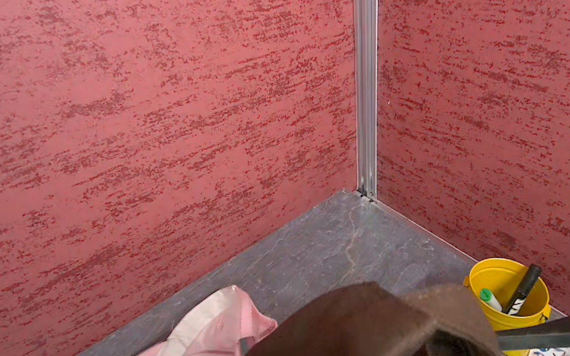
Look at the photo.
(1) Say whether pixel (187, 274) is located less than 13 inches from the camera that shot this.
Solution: No
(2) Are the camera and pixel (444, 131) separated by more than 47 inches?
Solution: No
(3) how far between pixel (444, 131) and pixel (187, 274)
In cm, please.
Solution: roughly 50.8 centimetres
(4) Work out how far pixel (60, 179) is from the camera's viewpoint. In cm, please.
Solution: 51.3 centimetres.
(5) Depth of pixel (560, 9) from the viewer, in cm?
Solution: 40.8 centimetres or so.
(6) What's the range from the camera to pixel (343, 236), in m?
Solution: It's roughly 0.722 metres from the lens.
